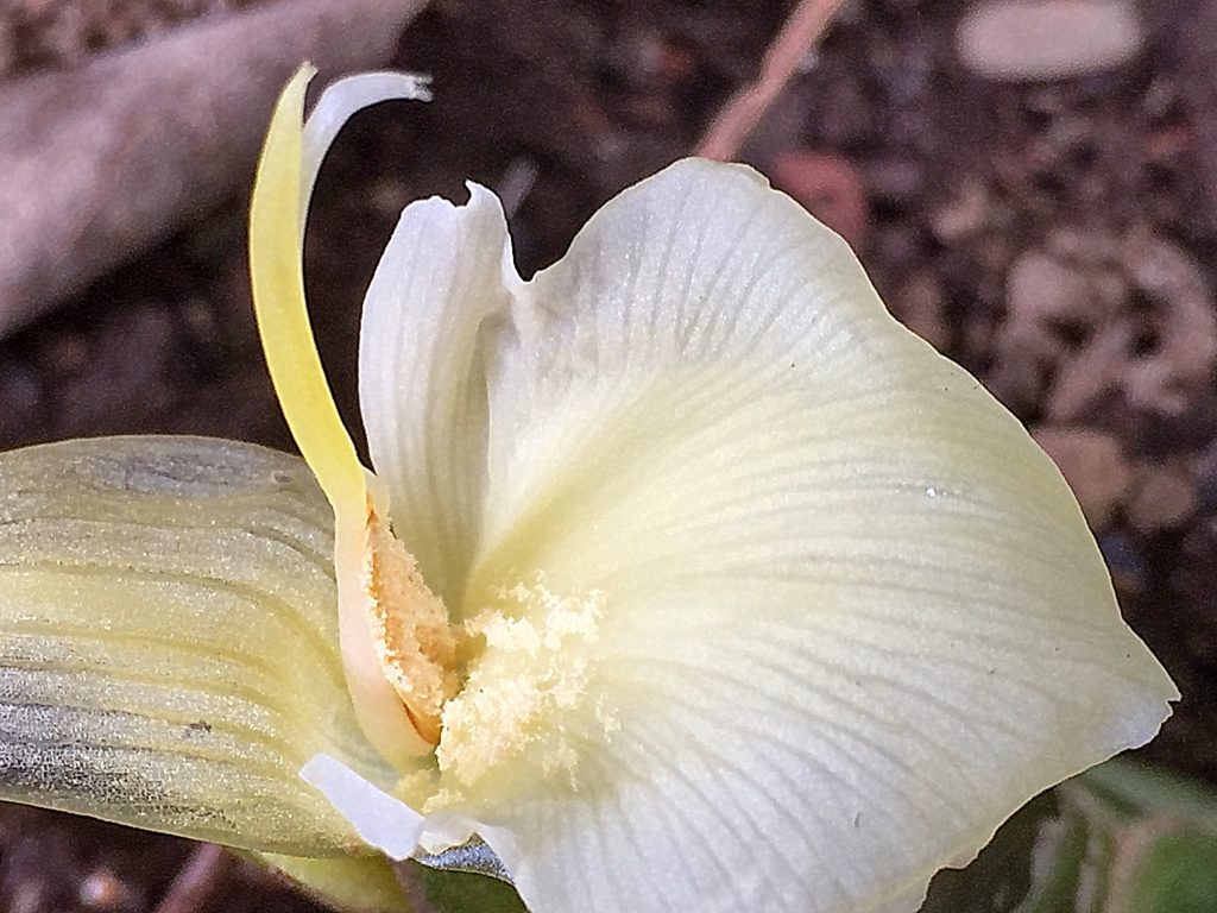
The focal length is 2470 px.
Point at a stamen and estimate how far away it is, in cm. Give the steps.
Position in the image: (333, 451)
Edge pixels: (284, 90), (405, 762)
Size in the image = √((405 − 284)² + (762 − 90)²) = 683 px
Real size ≈ 2.7 cm
Depth = focal length × real size ÷ size in the image = 2470 × 2.7 ÷ 683 = 9.8 cm
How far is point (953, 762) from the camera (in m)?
0.09
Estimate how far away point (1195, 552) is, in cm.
14.0
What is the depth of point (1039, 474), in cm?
9.4
